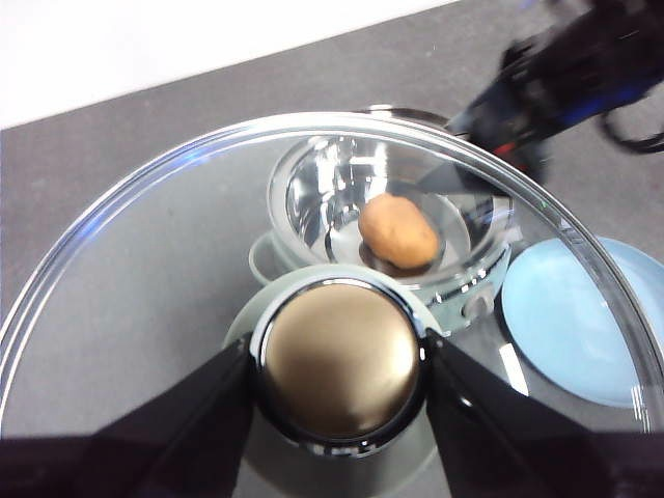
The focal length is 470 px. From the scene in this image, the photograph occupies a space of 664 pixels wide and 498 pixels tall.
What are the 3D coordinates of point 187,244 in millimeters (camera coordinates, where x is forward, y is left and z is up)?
(586, 189, 7)

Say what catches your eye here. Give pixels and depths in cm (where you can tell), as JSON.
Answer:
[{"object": "potato", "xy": [397, 229], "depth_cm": 43.7}, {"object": "glass lid", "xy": [157, 281]}]

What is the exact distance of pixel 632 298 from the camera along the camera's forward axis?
6.02 inches

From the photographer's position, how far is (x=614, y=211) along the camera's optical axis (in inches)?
23.44

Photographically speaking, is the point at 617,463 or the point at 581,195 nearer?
the point at 617,463

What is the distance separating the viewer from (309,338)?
0.360ft

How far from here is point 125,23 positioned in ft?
2.30

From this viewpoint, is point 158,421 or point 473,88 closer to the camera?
point 158,421

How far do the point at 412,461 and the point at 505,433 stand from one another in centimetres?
4.5

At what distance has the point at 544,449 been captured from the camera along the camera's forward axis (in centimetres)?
6.7

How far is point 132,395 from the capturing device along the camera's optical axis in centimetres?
48.7

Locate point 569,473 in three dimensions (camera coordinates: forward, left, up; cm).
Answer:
(6.1, -3.0, -2.9)

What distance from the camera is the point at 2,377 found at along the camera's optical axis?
143 millimetres

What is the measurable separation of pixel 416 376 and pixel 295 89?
28.30 inches

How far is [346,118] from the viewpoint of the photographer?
19.0cm

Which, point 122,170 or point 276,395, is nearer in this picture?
point 276,395

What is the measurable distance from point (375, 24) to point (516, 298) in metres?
0.59

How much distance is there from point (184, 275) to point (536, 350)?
0.40 meters
